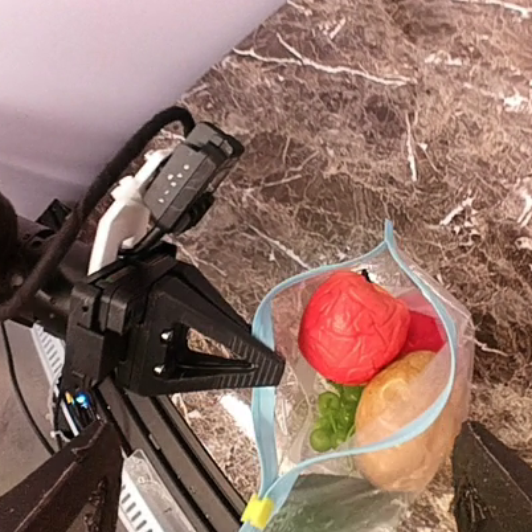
the red fruit seen at (x=355, y=326), width
Use a full sentence.

The red fruit seen at (x=355, y=326) measures 0.057 m across.

Do you think the bag seen at (x=348, y=471) or the red fruit seen at (x=355, y=326) is closer to the camera? Use a full sentence.

Comparing how far the bag seen at (x=348, y=471) and the red fruit seen at (x=355, y=326) are from the camera, the nearer is the bag.

